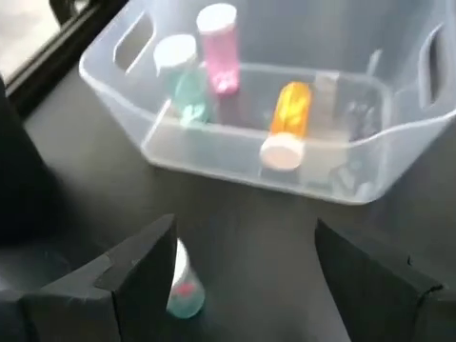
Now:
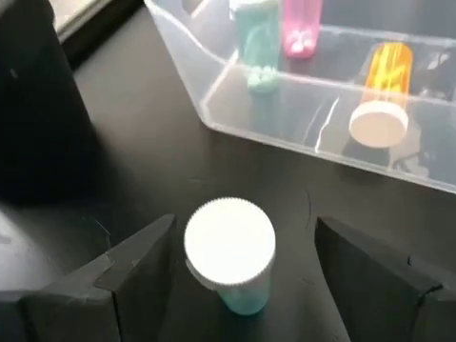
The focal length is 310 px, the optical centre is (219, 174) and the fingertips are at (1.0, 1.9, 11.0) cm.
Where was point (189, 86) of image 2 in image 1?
[130, 132]
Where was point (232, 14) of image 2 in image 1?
[158, 73]
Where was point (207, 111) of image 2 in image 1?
[148, 150]
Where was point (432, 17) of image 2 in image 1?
[326, 56]
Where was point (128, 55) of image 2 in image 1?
[76, 101]
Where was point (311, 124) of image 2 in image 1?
[233, 155]
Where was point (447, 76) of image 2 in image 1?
[342, 103]
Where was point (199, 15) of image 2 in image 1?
[132, 73]
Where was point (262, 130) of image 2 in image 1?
[195, 161]
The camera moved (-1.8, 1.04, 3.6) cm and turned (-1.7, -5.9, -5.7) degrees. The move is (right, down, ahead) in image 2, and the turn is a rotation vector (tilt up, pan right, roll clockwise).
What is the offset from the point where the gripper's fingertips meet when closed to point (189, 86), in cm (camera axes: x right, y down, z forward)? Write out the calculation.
In image 1: (130, 132)
Lens distortion: small
Corrected for the turn = (130, 132) rotated by (1.7, 5.9, 5.7) degrees = (168, 117)
Shift in y = 117 - 86 = 31 px
Pixels from centre = 117 - 174 = -57 px
Depth = (focal length * move down - pixels from centre * move ahead) / shift = (310 * 1.04 - (-57) * 3.6) / 31 = (322.4 - (-205.2)) / 31 = 527.6 / 31 = 17.0 cm
Right of the camera = (x - centre x) * depth / focal length = (189 - 219) * 17.0 / 310 = -1.6 cm
Down from the camera = (y - centre y) * depth / focal length = (86 - 174) * 17.0 / 310 = -4.8 cm
Offset = (right, down, depth) - fingertips = (-1.6, -4.8, 17.0) - (1.0, 1.9, 11.0) = (-2.6, -6.7, 6.0) cm
If I closed now, would that point be between the fingertips? no
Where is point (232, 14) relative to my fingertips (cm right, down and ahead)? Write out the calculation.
In image 1: (158, 73)
Lens distortion: small
Corrected for the turn = (158, 73) rotated by (1.7, 5.9, 5.7) degrees = (201, 60)
Shift in y = 60 - 14 = 46 px
Pixels from centre = 60 - 174 = -114 px
Depth = (focal length * move down - pixels from centre * move ahead) / shift = (310 * 1.04 - (-114) * 3.6) / 46 = (322.4 - (-410.4)) / 46 = 732.8 / 46 = 15.9 cm
Right of the camera = (x - centre x) * depth / focal length = (232 - 219) * 15.9 / 310 = 0.7 cm
Down from the camera = (y - centre y) * depth / focal length = (14 - 174) * 15.9 / 310 = -8.2 cm
Offset = (right, down, depth) - fingertips = (0.7, -8.2, 15.9) - (1.0, 1.9, 11.0) = (-0.3, -10.1, 4.9) cm
If I closed now, would that point be between the fingertips? no
